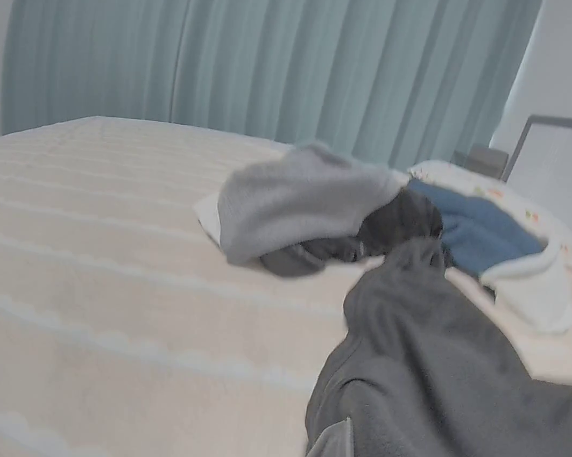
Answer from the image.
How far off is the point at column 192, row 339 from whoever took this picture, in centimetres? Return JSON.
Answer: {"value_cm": 18.2}
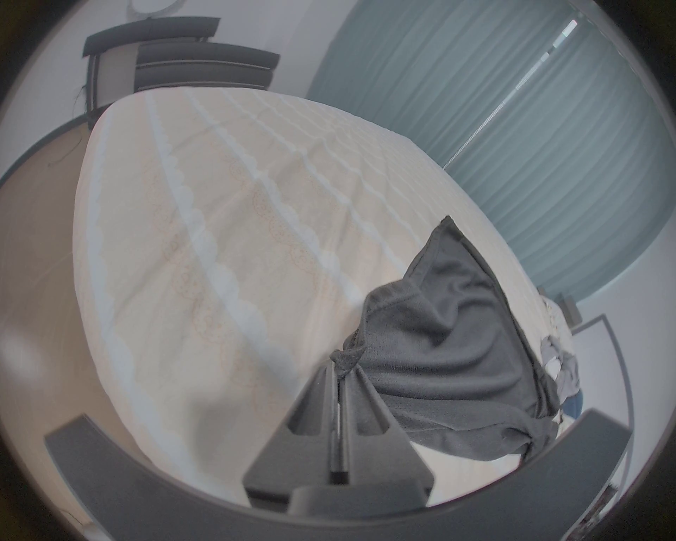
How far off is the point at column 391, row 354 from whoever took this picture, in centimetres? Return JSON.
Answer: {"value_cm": 11.9}
